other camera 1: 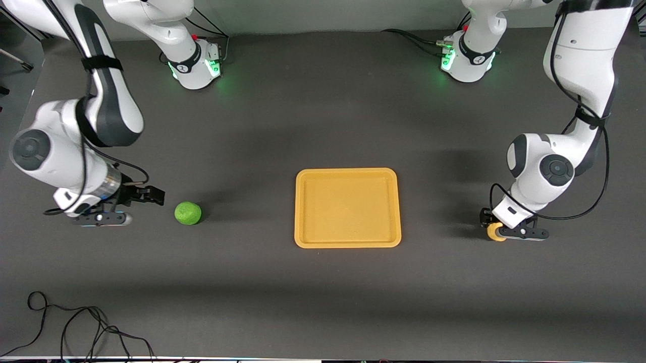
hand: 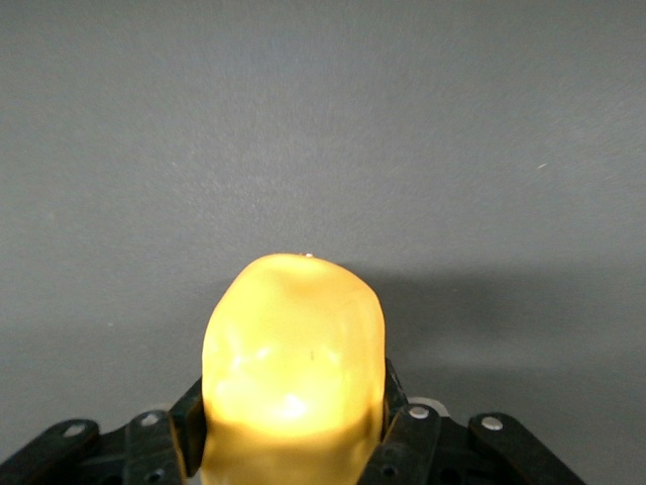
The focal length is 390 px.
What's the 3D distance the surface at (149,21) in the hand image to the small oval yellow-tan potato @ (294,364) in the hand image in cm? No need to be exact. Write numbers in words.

eighteen centimetres

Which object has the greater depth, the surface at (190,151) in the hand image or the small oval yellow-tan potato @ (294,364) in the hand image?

the surface at (190,151) in the hand image

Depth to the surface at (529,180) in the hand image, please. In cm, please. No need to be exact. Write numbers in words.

eighteen centimetres

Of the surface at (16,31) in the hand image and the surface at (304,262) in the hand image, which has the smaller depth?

the surface at (304,262) in the hand image

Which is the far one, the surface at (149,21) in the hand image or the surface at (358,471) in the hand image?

the surface at (149,21) in the hand image

